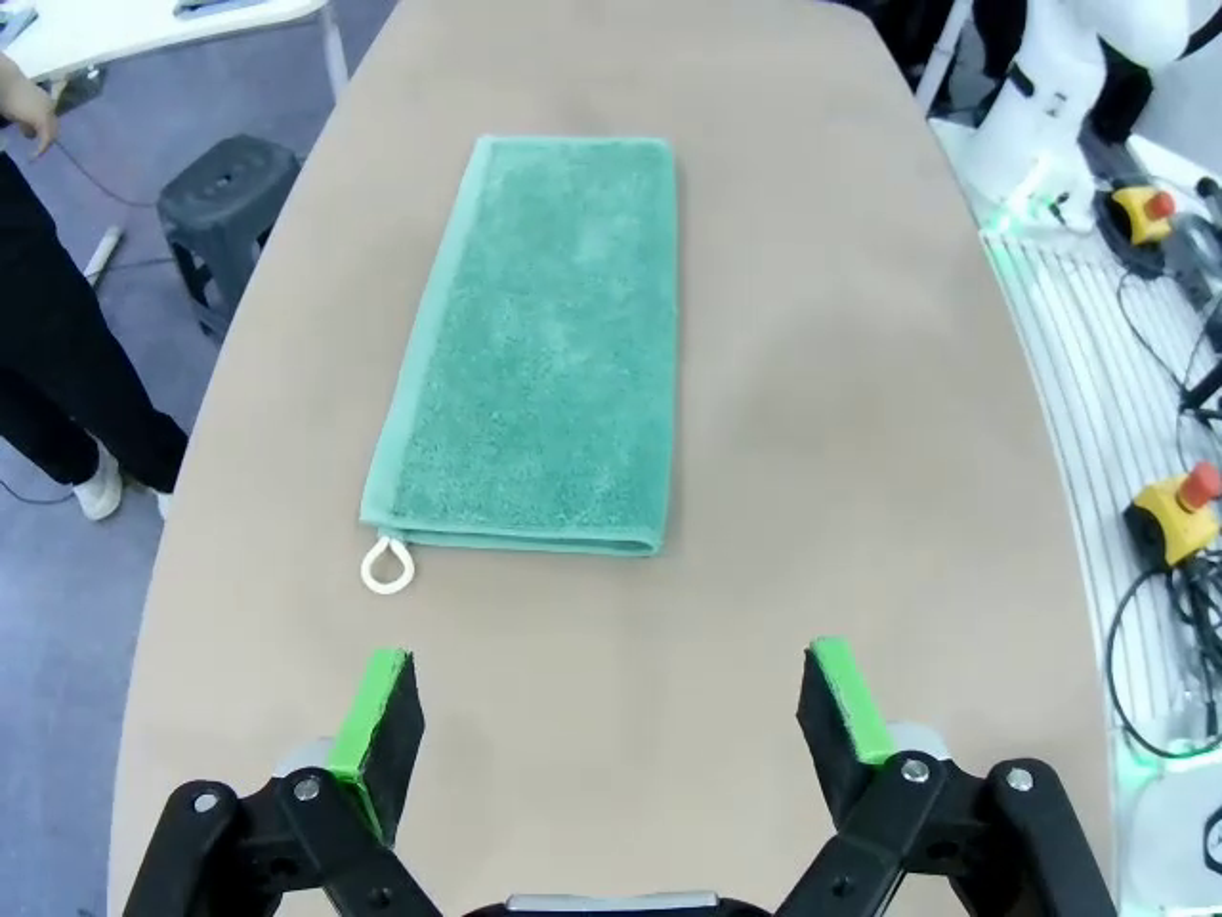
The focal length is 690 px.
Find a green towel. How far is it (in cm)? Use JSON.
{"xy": [527, 430], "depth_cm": 40.5}
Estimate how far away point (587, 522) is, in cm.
37.6
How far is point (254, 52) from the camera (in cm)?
219.6
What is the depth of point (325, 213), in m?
0.495
